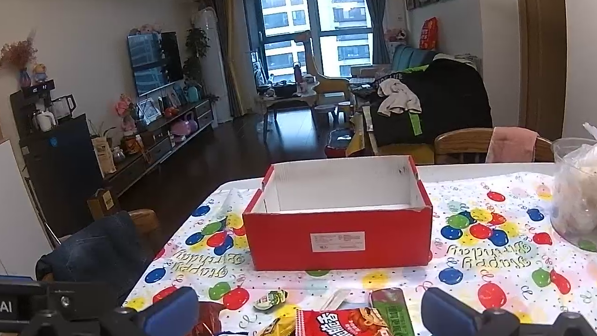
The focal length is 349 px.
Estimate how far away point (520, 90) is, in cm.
205.6
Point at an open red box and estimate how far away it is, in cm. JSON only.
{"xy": [338, 239], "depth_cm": 51.9}
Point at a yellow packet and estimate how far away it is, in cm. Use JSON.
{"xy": [277, 328], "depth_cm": 41.5}
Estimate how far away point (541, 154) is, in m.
0.921
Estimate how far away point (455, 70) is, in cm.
199.4
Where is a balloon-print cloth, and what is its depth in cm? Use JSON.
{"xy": [506, 279], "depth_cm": 46.5}
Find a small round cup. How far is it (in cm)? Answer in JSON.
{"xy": [270, 300], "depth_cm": 48.3}
